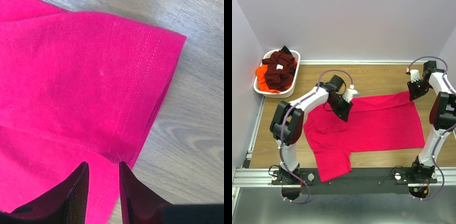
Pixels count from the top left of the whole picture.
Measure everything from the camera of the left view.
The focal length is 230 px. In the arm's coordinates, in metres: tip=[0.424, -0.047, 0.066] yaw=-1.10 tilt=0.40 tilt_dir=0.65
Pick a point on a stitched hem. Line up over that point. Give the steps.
Stitched hem: at (127, 113)
Going straight down, the gripper lands at: (108, 138)
Offset right in the picture ≈ 0.014 m
Offset up in the picture ≈ 0.022 m
Picture right, in the arm's axes = (cos(yaw), sin(yaw)) = (cos(-1.10), sin(-1.10)) = (0.454, -0.891)
Picture up, in the arm's axes = (-sin(yaw), cos(yaw)) = (0.891, 0.454)
Move = offset right · picture right + offset up · picture up = 0.014 · (0.454, -0.891) + 0.022 · (0.891, 0.454) = (0.026, -0.002) m
New position = tip + move = (0.424, -0.047) + (0.026, -0.002) = (0.450, -0.049) m
Length of the move = √(0.026² + (-0.002)²) = 0.026 m
Lined up before moving (within 0.02 m)? 0.026 ≥ 0.02, so no
